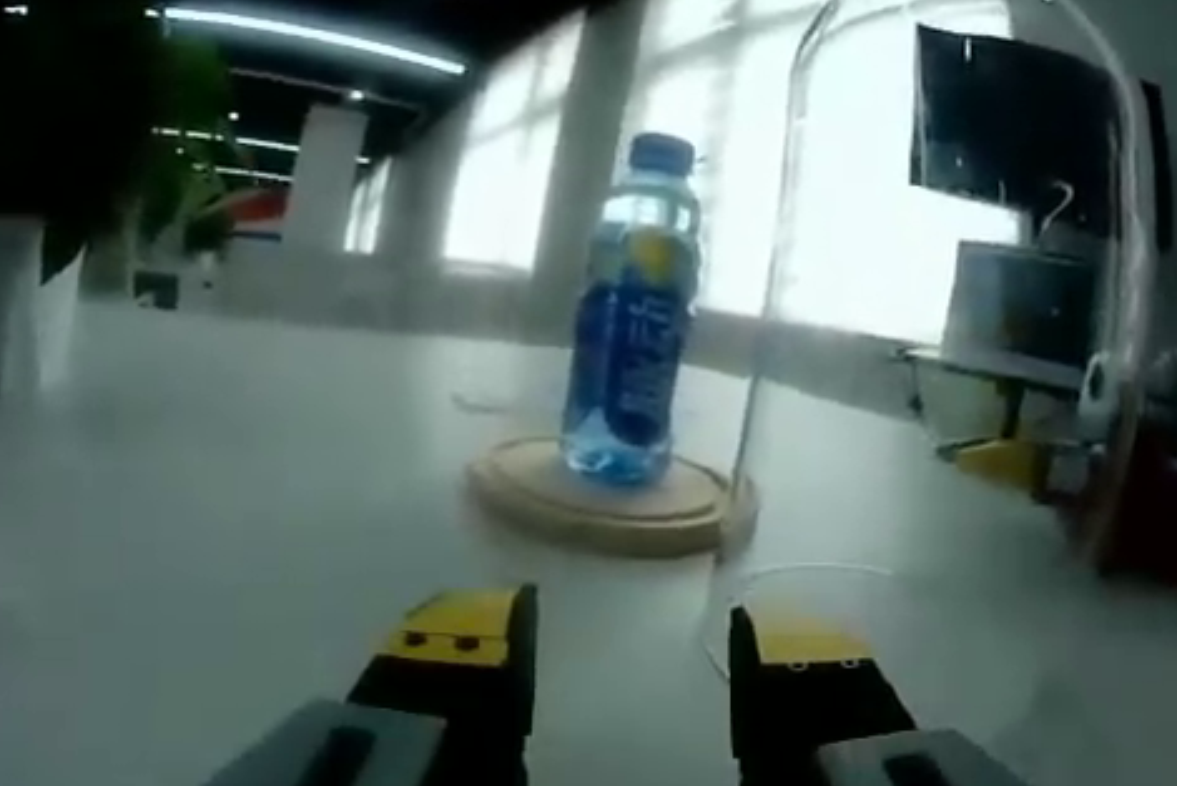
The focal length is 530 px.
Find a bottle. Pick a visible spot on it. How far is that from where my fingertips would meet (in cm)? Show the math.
Where the fingertips would meet: at (642, 574), depth ~ 12.4 cm
Bottle: at (636, 305), depth ~ 29.5 cm
Ahead = object depth - fingertip depth = 29.5 - 12.4 = 17.1 cm
Right of the fingertips ~ -0.7 cm
Down from the fingertips ~ -8.6 cm
Total distance = sqrt(ahead**2 + right**2 + down**2) = sqrt(17.1**2 + (-0.7)**2 + (-8.6)**2) = 19.2 cm
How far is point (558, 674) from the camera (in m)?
0.15
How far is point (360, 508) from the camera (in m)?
0.24
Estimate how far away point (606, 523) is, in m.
0.26
